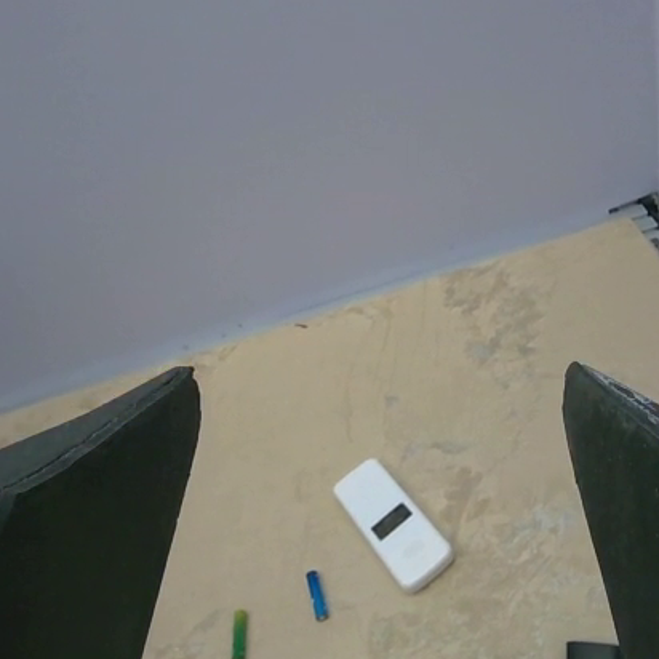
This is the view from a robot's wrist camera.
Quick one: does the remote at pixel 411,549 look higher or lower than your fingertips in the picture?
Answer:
The remote at pixel 411,549 is lower in the picture.
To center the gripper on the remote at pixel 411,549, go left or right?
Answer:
For the remote at pixel 411,549, it's right.
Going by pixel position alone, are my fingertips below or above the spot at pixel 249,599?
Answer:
In the photo, the fingertips are above the spot at pixel 249,599.
